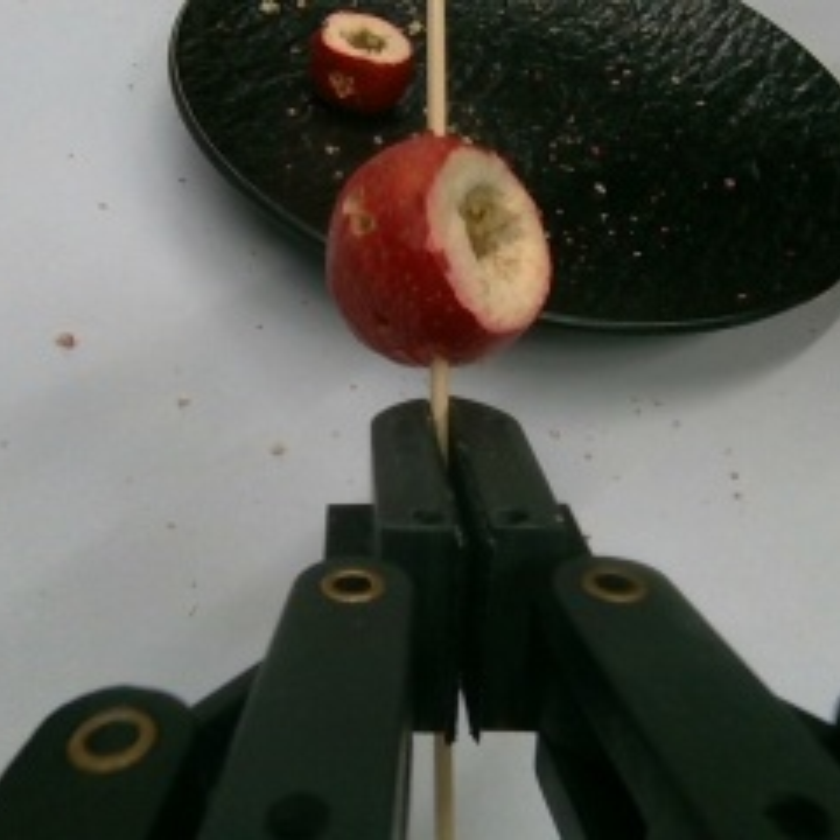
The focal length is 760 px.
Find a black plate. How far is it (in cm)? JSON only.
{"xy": [673, 124], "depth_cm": 24.0}
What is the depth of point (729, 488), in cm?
17.1
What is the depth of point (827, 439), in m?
0.184
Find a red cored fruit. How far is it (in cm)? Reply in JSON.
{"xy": [435, 253], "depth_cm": 7.8}
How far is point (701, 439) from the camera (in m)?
0.179
